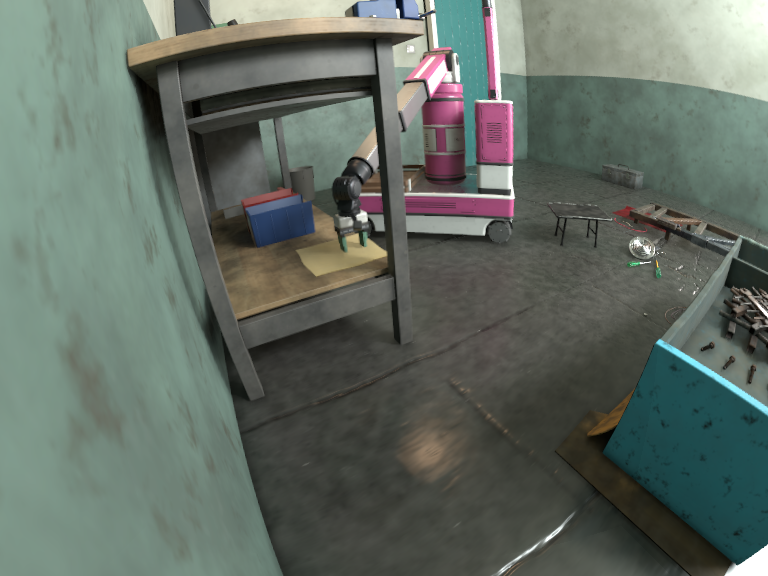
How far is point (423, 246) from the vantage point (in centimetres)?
172.7

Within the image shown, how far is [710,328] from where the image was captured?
621 millimetres

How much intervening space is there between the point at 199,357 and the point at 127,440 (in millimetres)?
467

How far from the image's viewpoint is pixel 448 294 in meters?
1.296

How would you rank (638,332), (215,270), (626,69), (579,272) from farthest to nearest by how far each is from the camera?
(626,69) → (579,272) → (638,332) → (215,270)

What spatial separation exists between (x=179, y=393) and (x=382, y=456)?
466mm

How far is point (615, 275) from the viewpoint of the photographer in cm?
130.5

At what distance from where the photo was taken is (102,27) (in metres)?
0.275

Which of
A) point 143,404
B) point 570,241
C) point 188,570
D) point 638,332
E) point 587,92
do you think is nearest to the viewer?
point 188,570

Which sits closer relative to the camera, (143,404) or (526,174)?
(143,404)

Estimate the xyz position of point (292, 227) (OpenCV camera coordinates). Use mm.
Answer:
(-333, -220, 1238)

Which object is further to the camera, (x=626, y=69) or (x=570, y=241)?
(x=626, y=69)

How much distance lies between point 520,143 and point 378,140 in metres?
3.925

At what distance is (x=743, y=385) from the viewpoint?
1.460 ft

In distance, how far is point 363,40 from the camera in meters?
0.650

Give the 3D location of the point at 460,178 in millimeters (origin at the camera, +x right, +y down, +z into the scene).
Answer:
(401, -575, 1757)

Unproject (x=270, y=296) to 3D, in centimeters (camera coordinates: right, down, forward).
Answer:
(-29.4, 2.2, 88.1)

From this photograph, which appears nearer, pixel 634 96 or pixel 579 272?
pixel 579 272

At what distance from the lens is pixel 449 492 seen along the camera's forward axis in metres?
0.615

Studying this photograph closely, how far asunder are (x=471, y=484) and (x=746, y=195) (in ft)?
11.149

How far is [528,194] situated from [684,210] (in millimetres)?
1425

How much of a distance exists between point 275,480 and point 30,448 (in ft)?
2.184

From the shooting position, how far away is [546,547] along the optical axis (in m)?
0.472
